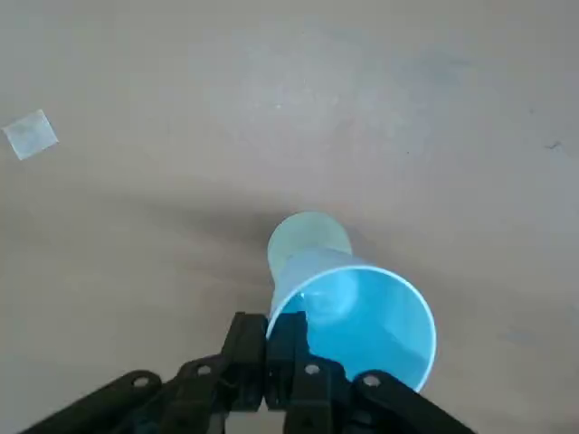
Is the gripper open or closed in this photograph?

The gripper is closed, with its fingertips together at the rim of the blue cup.

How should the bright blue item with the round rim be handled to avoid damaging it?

It should be held with light, steady pressure so that its thin wall is not deformed.

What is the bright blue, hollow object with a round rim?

It is a blue cup.

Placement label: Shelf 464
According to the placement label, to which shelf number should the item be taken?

Shelf 464

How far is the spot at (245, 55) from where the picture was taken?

~29 centimetres

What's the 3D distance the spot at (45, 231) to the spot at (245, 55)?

~24 centimetres

